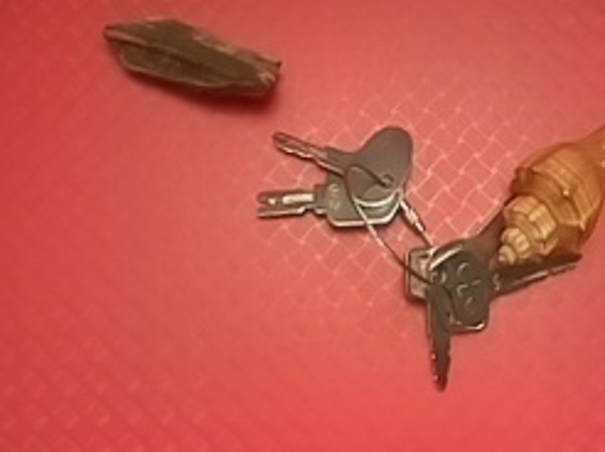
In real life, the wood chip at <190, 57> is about 7.0 cm long.
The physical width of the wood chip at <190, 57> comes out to 2.4 cm.
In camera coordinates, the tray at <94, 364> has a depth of 29.9 cm.
